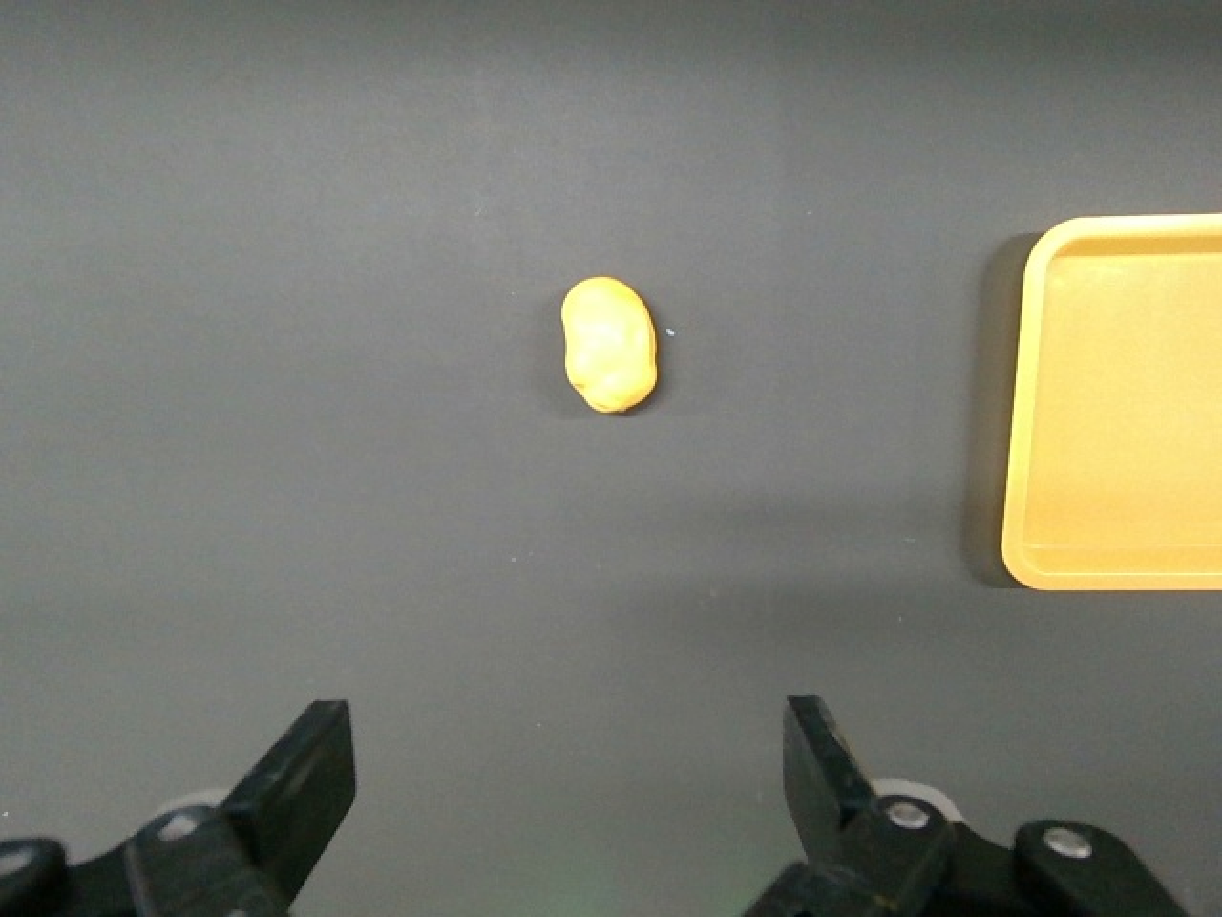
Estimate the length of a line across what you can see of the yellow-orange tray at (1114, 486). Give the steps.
Real span ≈ 26.3 cm
Opposite edges: (1112, 218), (1112, 589)
Span in the image = 589 − 218 = 371 px
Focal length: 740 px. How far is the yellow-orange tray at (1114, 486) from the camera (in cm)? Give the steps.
Depth = focal length × real span / span in the image = 740 × 26.3 / 371 = 52.5 cm
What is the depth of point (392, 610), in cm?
60.4
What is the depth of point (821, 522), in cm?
57.0
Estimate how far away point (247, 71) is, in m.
0.526
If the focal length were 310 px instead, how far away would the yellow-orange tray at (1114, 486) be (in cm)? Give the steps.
Depth = focal length × real span / span in the image = 310 × 26.3 / 371 = 22.0 cm
